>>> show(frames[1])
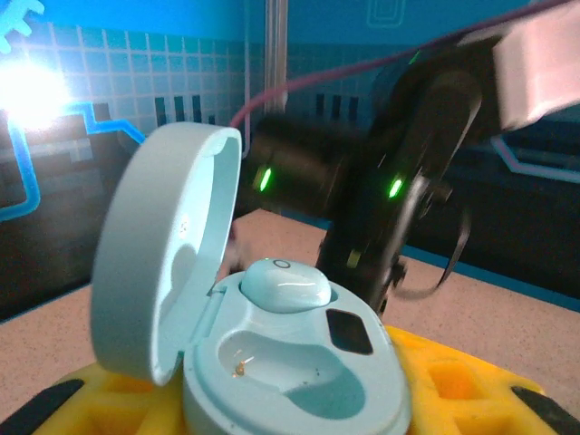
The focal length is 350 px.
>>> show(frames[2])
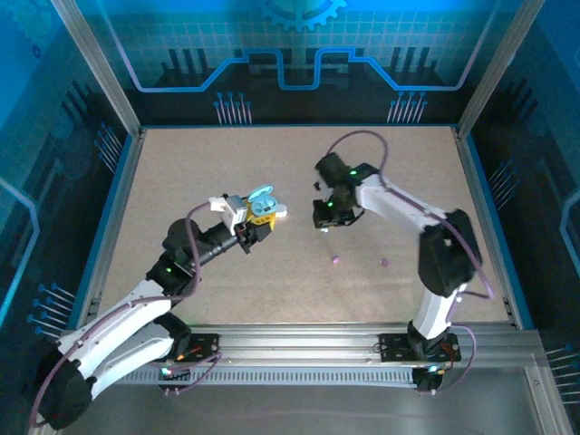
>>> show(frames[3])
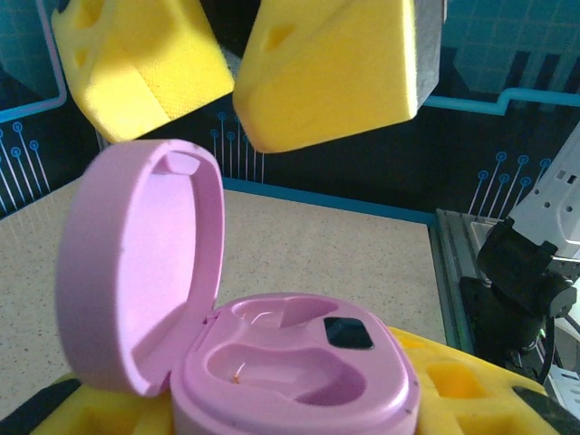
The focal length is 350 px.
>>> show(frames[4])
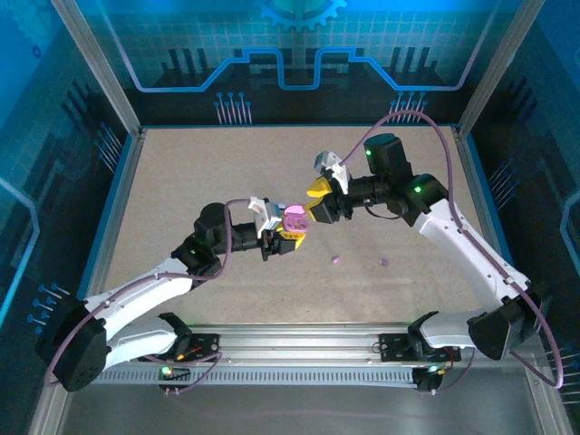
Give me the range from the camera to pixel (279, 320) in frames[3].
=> 0.082 m
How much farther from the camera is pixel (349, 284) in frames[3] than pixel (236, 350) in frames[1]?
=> 0.438 m
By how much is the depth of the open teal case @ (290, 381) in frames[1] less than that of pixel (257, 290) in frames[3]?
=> 0.418 m
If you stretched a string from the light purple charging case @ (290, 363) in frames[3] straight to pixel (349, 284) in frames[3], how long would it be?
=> 0.448 m
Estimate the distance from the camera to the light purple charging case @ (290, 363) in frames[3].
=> 0.064 m
